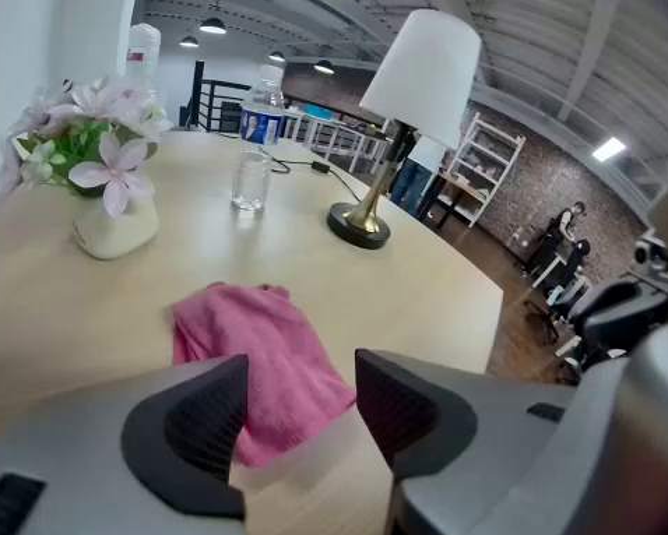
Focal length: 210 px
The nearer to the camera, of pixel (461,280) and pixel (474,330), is pixel (474,330).
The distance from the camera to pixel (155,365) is 5.2 in.
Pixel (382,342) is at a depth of 9.8 in.
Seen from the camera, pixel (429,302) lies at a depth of 13.5 in.
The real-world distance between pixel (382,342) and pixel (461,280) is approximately 12.0 in.
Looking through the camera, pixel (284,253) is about 11.7 in away.
